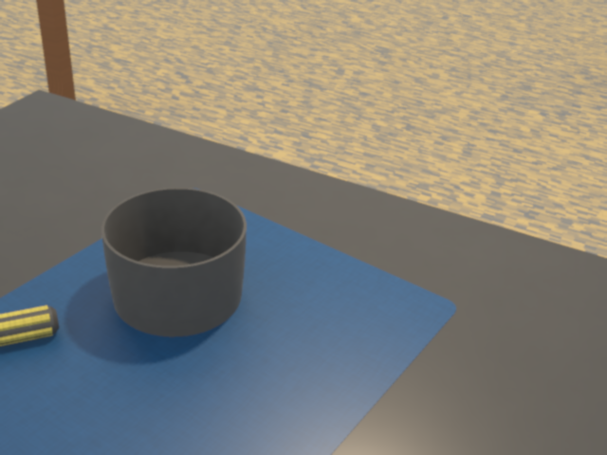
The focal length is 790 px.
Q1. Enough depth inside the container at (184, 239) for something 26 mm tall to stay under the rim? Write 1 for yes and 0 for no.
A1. 1

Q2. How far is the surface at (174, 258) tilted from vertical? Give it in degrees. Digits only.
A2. 90

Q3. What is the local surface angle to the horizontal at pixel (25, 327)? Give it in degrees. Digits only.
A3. 67

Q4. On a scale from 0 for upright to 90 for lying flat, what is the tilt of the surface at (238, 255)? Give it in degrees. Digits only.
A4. 2

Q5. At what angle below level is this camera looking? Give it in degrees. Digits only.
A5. 34

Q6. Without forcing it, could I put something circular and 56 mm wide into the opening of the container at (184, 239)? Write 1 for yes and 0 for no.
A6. 1

